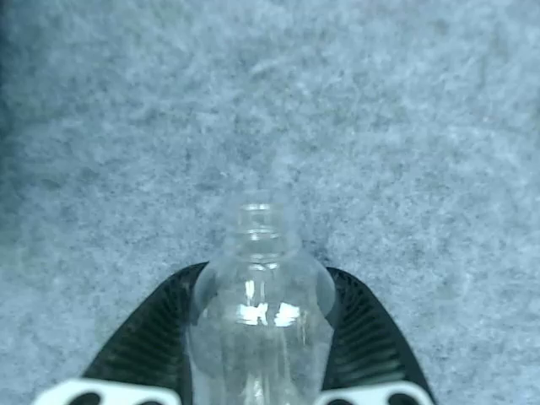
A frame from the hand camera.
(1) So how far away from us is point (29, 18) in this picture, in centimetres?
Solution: 9.8 cm.
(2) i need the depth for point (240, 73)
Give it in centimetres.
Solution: 10.2 cm.
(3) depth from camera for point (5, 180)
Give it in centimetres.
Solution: 11.2 cm.
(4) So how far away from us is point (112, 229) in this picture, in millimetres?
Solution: 116 mm.
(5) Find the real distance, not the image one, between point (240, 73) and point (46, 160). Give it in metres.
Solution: 0.061 m.
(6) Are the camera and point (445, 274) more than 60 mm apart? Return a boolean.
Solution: True
